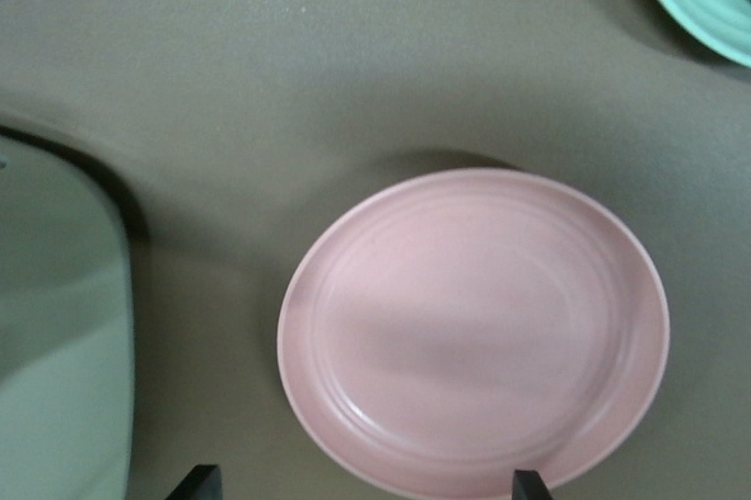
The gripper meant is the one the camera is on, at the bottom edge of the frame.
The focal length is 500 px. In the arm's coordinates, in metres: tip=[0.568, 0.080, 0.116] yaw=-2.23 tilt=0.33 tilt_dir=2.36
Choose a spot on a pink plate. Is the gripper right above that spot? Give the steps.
Pink plate: pixel (472, 332)
Spot straight below the gripper: (388, 332)
Error right in the image ≈ 0.047 m
Error up in the image ≈ 0.000 m
Image right, in the arm's axes = (cos(yaw), sin(yaw)) = (cos(-2.23), sin(-2.23)) = (-0.612, -0.790)
Image up, in the arm's axes = (-sin(yaw), cos(yaw)) = (0.790, -0.612)
Move = error right × image right + error up × image up = 0.047 × (-0.612, -0.790) + 0.000 × (0.790, -0.612) = (-0.029, -0.037) m
Target = tip + move = (0.568, 0.080) + (-0.029, -0.037) = (0.539, 0.043) m
Length of the move = √((-0.029)² + (-0.037)²) = 0.047 m
Lined up (within 0.02 m)? 0.047 ≥ 0.02, so no
